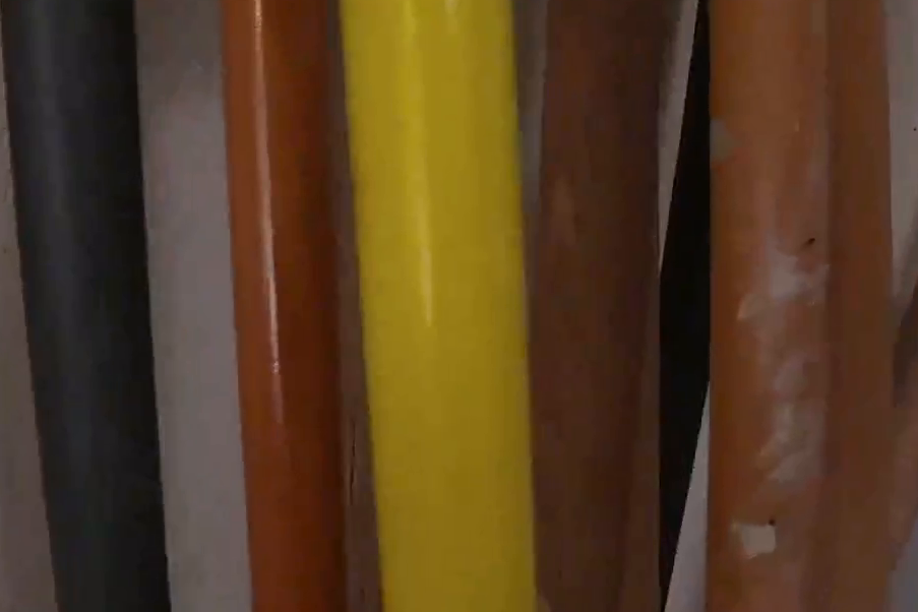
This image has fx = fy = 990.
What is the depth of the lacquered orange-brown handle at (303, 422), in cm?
21.7
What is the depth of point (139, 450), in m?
0.241
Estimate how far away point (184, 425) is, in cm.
37.6
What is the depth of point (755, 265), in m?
0.193
